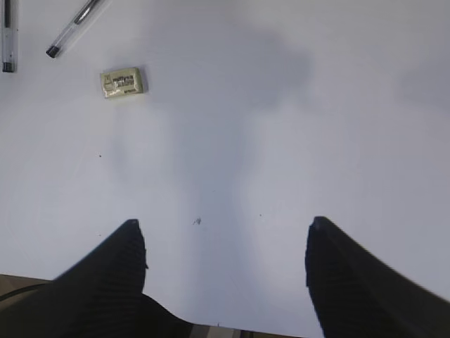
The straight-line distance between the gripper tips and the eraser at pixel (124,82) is 0.213 metres.
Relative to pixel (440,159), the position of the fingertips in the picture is lower.
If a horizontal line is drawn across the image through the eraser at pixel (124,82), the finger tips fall below it.
